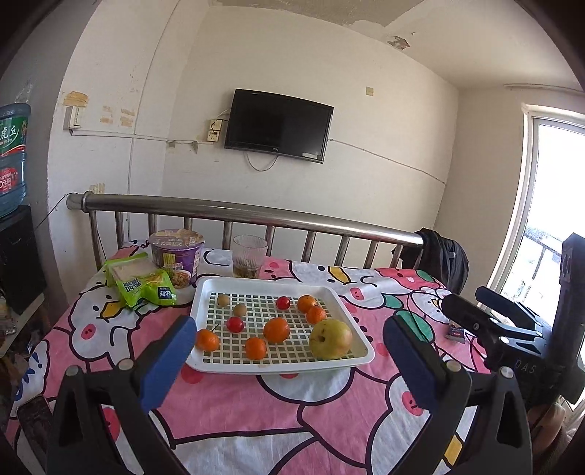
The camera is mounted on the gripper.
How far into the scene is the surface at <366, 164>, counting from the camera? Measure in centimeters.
Approx. 173.8 centimeters.
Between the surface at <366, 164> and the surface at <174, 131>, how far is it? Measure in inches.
Approx. 63.0 inches.
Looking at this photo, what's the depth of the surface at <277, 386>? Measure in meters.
Approx. 0.299 meters.
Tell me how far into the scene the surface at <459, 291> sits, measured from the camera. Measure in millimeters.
Approx. 899 millimeters.
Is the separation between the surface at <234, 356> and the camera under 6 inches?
Nope.
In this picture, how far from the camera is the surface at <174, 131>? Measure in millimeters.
Approx. 1410 millimeters.
